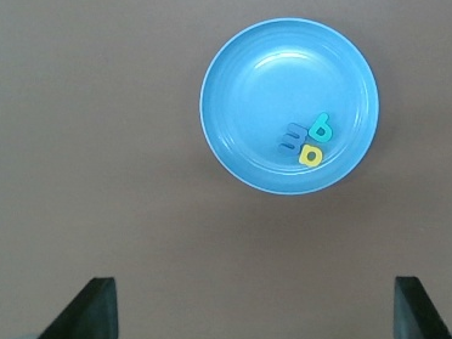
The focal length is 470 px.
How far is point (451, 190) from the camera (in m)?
0.553
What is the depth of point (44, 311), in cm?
59.2
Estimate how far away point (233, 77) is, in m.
0.533
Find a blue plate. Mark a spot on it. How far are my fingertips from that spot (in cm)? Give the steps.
Where the fingertips would meet: pixel (257, 287), depth ≈ 16.4 cm
Blue plate: pixel (287, 71), depth ≈ 53.4 cm
Forward = object depth - fingertip depth = 53.4 - 16.4 = 37.0 cm
Right of the fingertips ≈ 1.1 cm
Down from the fingertips ≈ -10.6 cm
Distance = √(forward² + right² + down²) = √(37.0² + 1.1² + (-10.6)²) = 38.5 cm
